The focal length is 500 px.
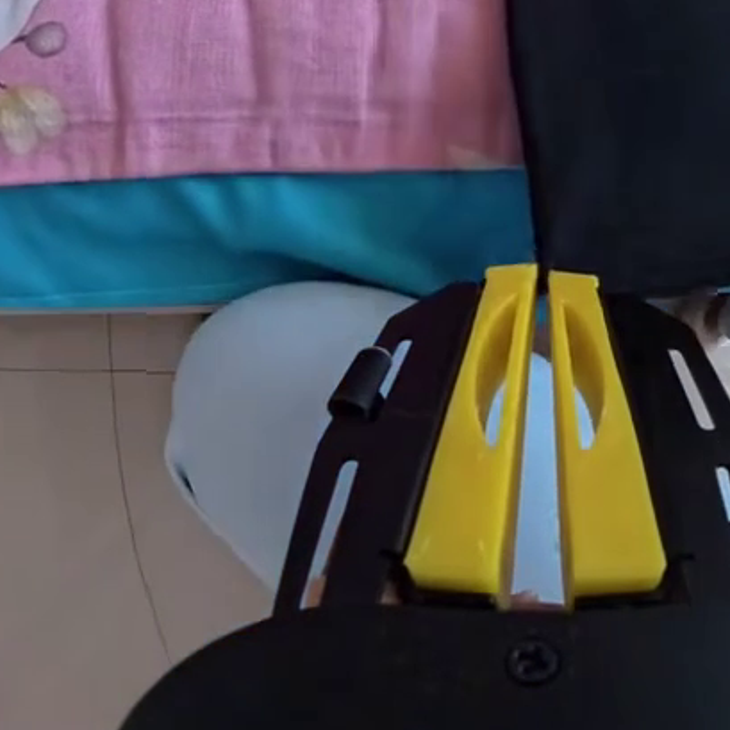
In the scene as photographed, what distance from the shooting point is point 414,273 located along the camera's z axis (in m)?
0.218

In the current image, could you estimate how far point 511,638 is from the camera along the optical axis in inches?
2.09

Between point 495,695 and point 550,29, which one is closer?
point 495,695

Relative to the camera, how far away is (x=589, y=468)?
7.2 cm

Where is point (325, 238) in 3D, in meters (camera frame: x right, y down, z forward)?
(-0.017, -0.050, 0.204)

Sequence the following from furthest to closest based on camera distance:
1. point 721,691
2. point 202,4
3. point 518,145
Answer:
point 518,145 > point 202,4 > point 721,691

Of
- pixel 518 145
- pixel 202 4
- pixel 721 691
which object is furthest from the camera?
pixel 518 145

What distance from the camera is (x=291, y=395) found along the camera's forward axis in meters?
0.182

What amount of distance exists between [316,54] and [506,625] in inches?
7.48

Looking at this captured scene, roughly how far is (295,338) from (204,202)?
0.065 metres

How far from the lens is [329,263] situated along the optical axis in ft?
0.693

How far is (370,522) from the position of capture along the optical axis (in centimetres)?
7.5

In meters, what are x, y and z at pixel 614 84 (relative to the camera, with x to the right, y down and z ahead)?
(0.108, -0.128, 0.185)

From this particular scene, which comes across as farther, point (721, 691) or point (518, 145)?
point (518, 145)

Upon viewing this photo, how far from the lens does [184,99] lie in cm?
17.2

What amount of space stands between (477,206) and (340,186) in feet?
0.194

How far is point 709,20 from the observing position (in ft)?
0.604

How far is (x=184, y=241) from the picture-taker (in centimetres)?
21.1

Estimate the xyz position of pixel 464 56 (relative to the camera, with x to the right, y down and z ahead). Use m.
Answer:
(0.034, -0.125, 0.178)

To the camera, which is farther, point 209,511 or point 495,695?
point 209,511

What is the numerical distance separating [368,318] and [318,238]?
3.9cm

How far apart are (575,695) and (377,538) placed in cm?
3.4

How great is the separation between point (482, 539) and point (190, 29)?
0.632 feet
